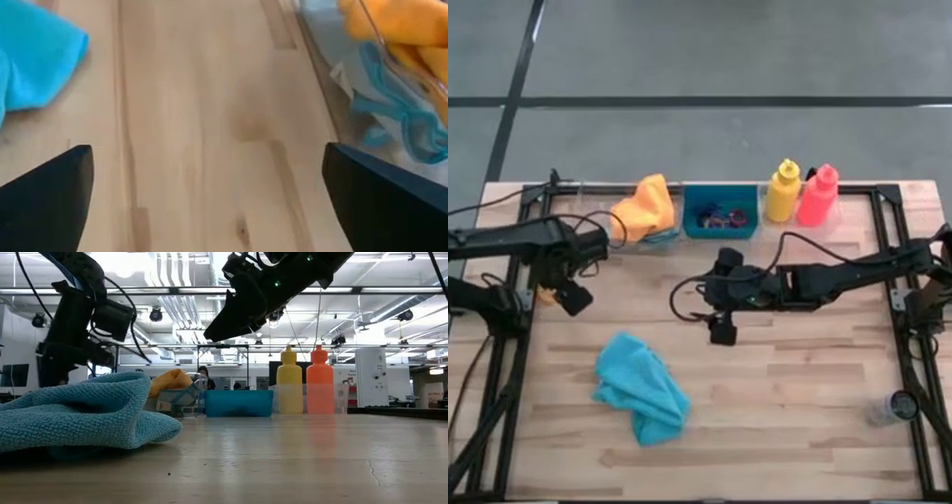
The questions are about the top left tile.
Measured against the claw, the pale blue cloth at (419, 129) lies right.
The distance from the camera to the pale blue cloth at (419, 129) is 0.247 m.
